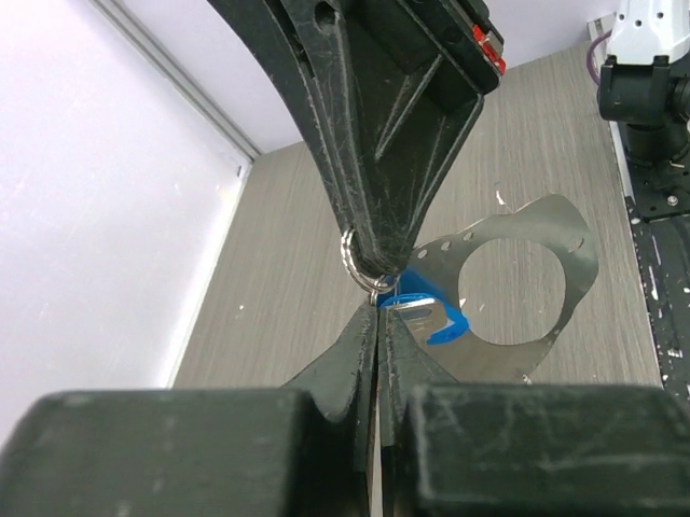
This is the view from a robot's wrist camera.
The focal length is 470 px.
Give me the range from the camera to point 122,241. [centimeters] Point 122,241 sits about 80.6 centimeters away.
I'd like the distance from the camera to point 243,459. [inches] The camera is 1.3 inches from point 243,459.
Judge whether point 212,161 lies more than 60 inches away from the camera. no
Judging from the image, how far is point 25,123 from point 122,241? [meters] That's roughly 0.214 meters.
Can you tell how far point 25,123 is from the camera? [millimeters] 711 millimeters from the camera.
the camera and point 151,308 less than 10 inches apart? no
